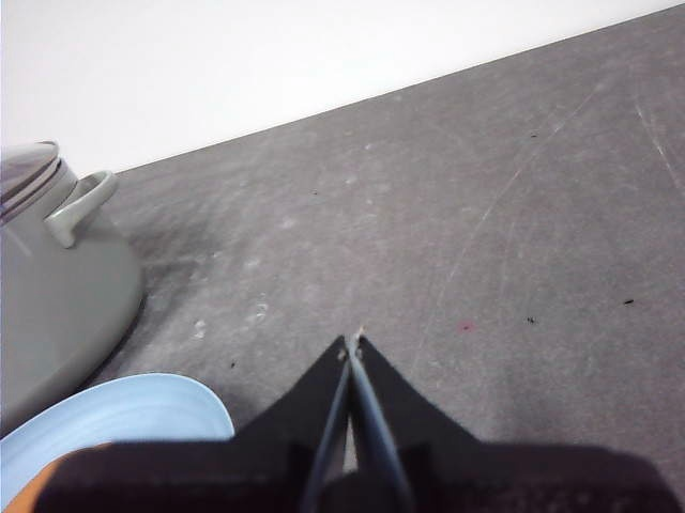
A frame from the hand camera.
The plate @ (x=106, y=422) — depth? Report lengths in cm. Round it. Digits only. 31
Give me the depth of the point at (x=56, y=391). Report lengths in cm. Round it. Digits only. 33
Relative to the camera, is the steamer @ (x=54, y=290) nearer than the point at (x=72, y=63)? Yes.
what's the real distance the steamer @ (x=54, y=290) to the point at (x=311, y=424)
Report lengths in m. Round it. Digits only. 0.30
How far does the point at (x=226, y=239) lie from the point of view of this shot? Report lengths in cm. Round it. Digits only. 49
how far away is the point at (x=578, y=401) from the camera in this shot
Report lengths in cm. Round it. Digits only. 23
